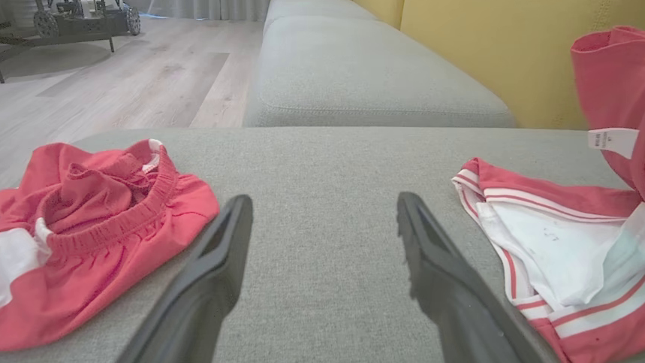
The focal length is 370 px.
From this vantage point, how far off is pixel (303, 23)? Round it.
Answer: 1.32 m
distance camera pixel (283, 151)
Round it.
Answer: 0.44 m
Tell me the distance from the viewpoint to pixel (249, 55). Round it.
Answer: 2.34 m
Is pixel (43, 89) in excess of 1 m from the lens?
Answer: yep
